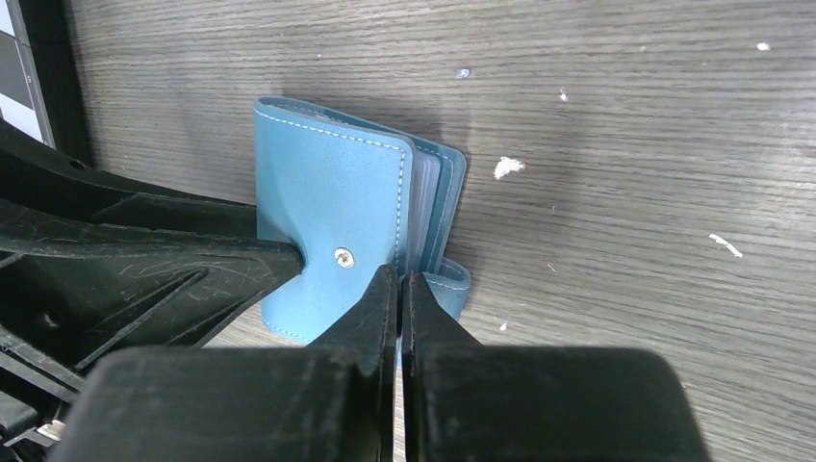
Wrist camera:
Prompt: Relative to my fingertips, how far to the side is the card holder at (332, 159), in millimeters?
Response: left: 23

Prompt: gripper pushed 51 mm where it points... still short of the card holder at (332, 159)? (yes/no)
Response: no

